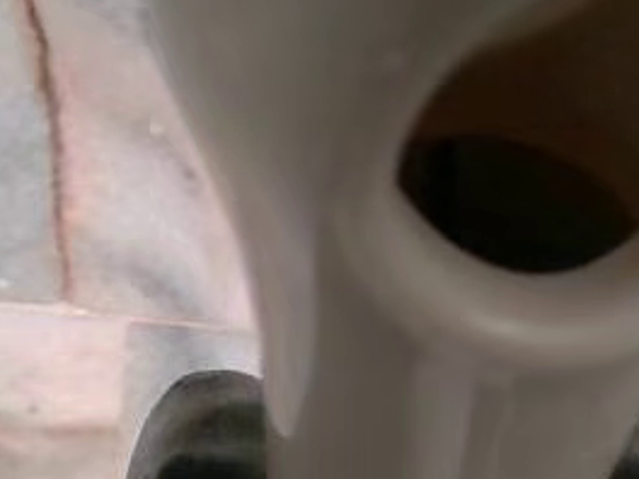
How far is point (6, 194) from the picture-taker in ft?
2.102

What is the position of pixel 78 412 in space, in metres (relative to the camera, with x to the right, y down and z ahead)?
(-0.161, 0.115, 0.650)

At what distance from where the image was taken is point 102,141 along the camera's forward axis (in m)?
0.634

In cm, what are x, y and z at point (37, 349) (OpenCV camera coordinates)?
(-18.6, 7.3, 64.9)

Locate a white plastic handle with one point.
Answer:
(497, 88)

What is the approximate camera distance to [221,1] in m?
0.084

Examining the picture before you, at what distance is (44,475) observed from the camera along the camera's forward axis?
2.153 ft

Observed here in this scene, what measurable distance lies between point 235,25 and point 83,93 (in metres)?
0.571

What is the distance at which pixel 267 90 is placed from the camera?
0.084 m

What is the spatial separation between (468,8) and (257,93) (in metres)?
0.018

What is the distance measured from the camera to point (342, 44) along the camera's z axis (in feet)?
0.271

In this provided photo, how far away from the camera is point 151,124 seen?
2.074 feet

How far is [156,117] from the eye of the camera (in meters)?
0.631
